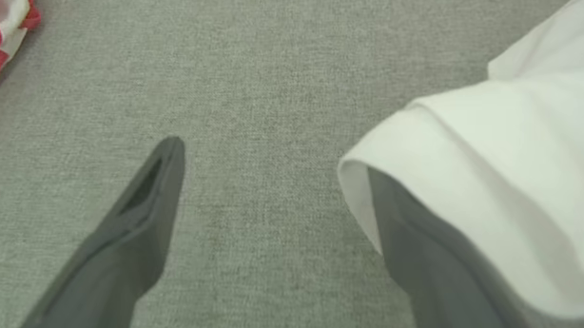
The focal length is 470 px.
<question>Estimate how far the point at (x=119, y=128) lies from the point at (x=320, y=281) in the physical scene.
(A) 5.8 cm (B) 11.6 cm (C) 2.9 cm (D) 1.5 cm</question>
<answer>B</answer>
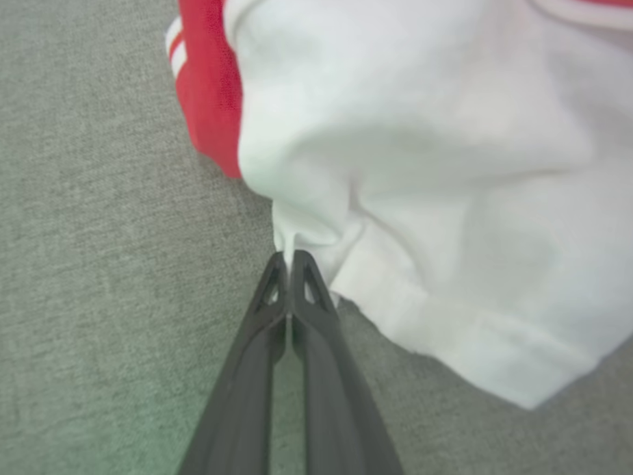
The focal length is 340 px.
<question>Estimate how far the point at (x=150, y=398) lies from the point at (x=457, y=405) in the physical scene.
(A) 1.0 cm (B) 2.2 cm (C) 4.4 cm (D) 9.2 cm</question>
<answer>D</answer>
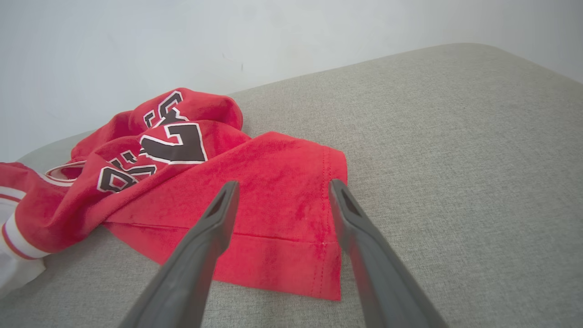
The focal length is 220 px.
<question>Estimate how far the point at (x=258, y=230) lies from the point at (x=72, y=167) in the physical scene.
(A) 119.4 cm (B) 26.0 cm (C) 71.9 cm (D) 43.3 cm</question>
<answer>B</answer>
